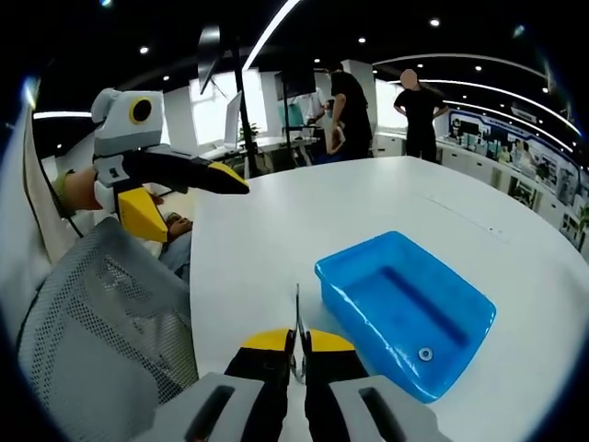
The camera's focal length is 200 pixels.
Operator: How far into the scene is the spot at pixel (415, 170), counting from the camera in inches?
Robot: 26.3 in
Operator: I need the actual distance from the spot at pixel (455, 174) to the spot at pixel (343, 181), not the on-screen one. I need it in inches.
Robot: 24.5 in
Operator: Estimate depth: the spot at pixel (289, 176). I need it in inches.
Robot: 26.2 in
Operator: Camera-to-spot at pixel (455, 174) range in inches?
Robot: 25.9 in
